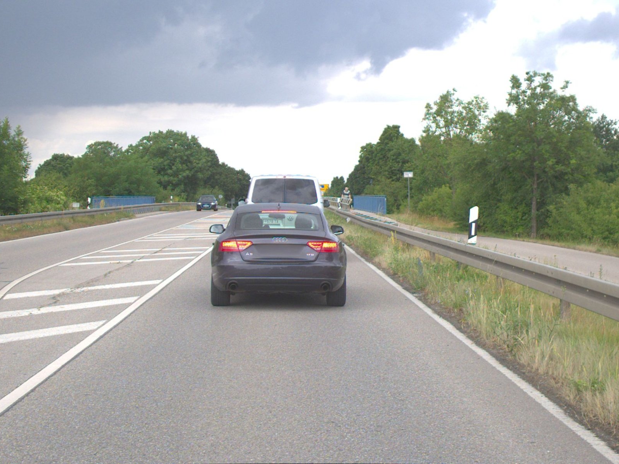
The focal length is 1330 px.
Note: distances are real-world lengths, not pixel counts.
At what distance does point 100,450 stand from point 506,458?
2398mm

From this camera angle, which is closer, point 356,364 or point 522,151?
point 356,364

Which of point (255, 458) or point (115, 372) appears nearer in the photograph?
point (255, 458)

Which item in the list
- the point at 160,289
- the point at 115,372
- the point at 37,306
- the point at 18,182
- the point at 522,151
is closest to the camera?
the point at 115,372

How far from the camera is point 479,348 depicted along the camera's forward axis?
13138 mm

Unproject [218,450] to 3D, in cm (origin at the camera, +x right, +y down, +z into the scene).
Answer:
(-55, 131, 799)

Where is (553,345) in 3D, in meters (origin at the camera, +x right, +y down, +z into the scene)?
(2.13, 0.99, 11.59)

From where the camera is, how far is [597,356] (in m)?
10.5

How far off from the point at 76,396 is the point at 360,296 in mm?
10042

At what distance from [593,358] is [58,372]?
14.5 ft

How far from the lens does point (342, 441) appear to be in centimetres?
812

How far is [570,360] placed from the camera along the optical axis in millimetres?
11063

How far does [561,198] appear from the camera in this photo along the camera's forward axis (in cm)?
4693

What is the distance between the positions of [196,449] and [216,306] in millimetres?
9940

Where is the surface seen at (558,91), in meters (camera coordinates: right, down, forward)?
(8.81, -4.96, 46.94)

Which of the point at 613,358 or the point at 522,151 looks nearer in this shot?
the point at 613,358

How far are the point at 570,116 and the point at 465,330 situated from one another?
32420 millimetres

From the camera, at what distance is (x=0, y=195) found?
6027cm

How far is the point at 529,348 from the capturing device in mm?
11835

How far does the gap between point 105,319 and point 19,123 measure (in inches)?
1856

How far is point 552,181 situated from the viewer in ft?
158

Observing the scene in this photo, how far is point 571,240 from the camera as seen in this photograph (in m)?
40.8

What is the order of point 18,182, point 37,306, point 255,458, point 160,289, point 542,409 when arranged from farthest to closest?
point 18,182 > point 160,289 > point 37,306 > point 542,409 > point 255,458
